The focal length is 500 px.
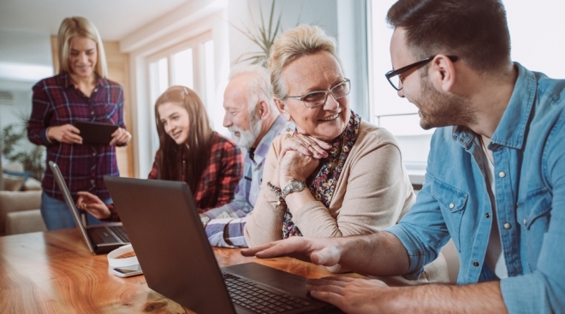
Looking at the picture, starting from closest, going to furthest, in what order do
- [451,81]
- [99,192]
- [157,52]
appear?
[451,81] → [99,192] → [157,52]

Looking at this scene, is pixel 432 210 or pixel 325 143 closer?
pixel 432 210

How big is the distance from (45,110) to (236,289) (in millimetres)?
2946

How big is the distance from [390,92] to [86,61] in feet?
6.70

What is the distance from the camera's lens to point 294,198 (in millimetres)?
1505

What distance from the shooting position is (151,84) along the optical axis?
405 centimetres

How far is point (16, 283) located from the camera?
1.23 m

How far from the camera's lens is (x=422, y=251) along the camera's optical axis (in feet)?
4.11

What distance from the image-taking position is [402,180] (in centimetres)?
150

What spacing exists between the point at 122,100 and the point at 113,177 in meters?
2.87

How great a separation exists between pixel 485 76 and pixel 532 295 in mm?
443

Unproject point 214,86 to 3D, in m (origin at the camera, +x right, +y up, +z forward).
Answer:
(-0.55, 0.56, 4.04)

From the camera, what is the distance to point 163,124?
2883 millimetres

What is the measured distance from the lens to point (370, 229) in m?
1.37

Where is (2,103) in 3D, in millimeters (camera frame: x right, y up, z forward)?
(-1961, 378, 3533)

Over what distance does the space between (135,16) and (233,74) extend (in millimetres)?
1772

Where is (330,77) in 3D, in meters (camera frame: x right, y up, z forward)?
(0.15, 0.25, 1.56)

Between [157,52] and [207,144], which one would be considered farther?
[157,52]

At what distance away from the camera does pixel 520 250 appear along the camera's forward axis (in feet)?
3.37

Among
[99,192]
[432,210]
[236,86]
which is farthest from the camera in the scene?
[99,192]

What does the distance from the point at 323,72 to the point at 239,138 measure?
1000 mm

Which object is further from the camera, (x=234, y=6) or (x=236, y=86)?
(x=234, y=6)

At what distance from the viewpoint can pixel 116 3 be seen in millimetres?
3723
